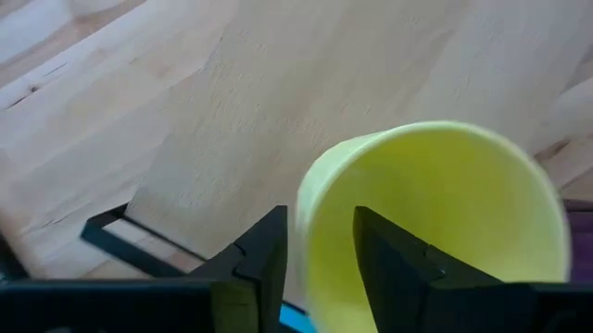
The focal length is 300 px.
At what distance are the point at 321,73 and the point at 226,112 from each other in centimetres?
5.9

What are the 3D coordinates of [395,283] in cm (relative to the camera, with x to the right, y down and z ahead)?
(2.3, 2.8, 7.2)

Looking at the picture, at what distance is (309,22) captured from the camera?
0.564 ft

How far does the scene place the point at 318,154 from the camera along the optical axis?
0.567 ft

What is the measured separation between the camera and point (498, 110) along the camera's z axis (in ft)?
0.58

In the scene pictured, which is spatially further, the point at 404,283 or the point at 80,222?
the point at 80,222

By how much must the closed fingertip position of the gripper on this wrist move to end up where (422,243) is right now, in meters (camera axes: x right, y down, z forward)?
(0.021, 0.000, -0.035)

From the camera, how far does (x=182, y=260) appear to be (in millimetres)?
170

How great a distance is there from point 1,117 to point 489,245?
434 mm

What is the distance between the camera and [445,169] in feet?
0.37

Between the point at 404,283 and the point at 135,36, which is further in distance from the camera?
the point at 135,36

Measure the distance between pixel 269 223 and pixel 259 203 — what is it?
8.6 cm

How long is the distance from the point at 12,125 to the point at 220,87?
28.5 centimetres

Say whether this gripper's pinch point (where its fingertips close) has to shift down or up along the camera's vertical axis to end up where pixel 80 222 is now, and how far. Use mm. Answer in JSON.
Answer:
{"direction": "down", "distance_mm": 39}

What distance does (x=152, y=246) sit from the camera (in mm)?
157

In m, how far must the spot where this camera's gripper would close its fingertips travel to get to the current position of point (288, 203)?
0.07

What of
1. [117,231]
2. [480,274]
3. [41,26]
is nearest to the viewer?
[480,274]

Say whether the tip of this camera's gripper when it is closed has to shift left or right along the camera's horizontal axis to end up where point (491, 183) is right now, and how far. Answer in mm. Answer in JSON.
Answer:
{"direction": "right", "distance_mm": 56}

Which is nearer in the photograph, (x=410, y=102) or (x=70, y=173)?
(x=410, y=102)

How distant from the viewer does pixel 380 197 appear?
13.4 centimetres

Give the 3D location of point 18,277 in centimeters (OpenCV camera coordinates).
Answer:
(-29.2, 11.4, 30.9)

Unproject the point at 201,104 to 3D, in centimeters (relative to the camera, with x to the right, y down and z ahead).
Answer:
(-5.7, -3.8, 17.5)

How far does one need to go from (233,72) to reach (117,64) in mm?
210

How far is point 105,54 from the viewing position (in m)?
0.31

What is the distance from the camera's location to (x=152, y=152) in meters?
0.32

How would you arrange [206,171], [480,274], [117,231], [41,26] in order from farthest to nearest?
[41,26] → [206,171] → [117,231] → [480,274]

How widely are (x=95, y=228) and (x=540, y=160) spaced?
41.9cm
